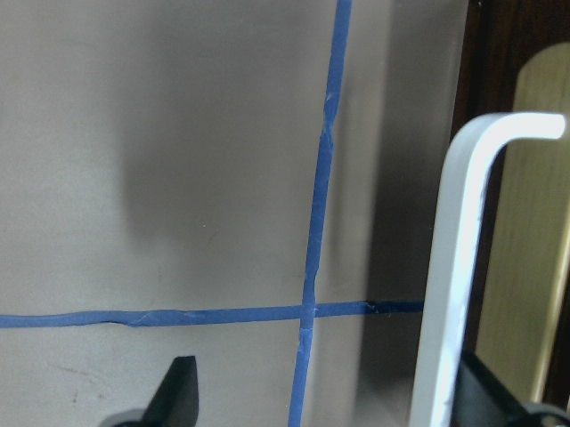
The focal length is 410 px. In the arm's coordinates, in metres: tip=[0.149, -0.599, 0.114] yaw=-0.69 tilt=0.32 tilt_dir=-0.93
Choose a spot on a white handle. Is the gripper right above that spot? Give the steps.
White handle: at (477, 142)
Going straight down, the gripper lands at: (251, 269)
Error right in the picture: about 0.076 m
Error up in the picture: about 0.082 m
Picture right, in the arm's axes = (cos(yaw), sin(yaw)) = (cos(-0.69), sin(-0.69)) = (0.771, -0.637)
Picture up, in the arm's axes = (-sin(yaw), cos(yaw)) = (0.637, 0.771)
Move = error right * picture right + error up * picture up = 0.076 * (0.771, -0.637) + 0.082 * (0.637, 0.771) = (0.111, 0.015) m
New position = tip + move = (0.149, -0.599) + (0.111, 0.015) = (0.260, -0.584) m
Length of the move = sqrt(0.111^2 + 0.015^2) = 0.112 m
Lined up (within 0.02 m)? 0.112 >= 0.02, so no
